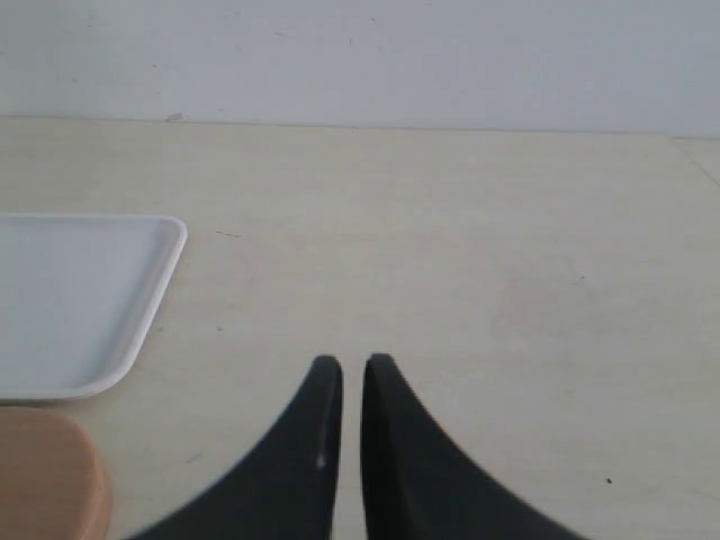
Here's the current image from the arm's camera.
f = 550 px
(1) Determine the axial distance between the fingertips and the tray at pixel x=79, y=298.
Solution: Approximately 0.265 m.
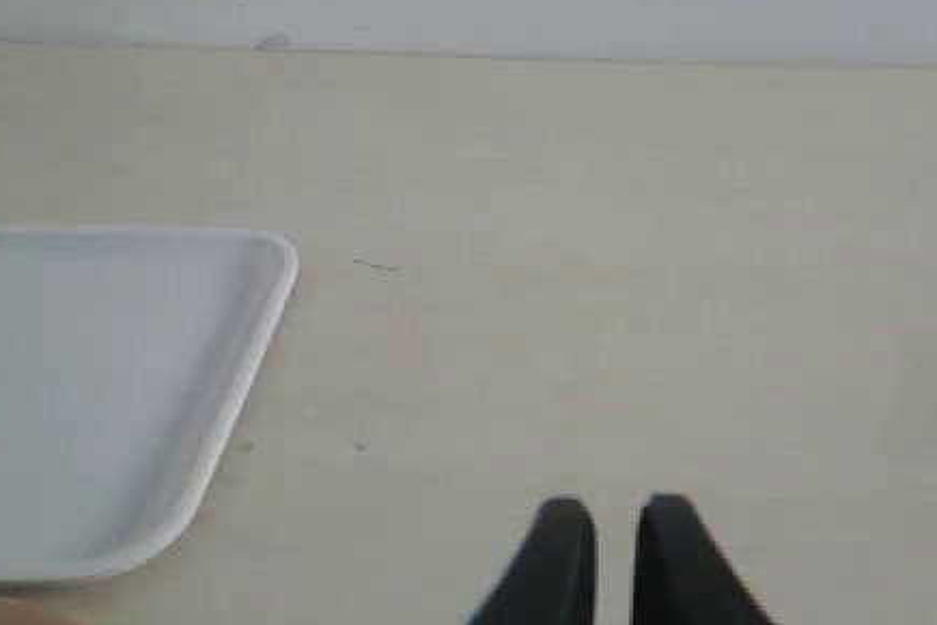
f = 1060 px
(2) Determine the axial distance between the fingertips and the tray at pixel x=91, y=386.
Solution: Approximately 0.266 m.
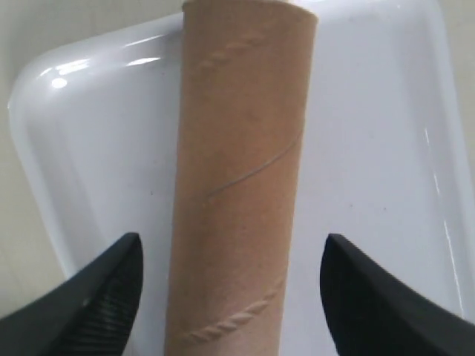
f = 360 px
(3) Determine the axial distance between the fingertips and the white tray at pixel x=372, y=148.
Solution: Approximately 0.064 m.
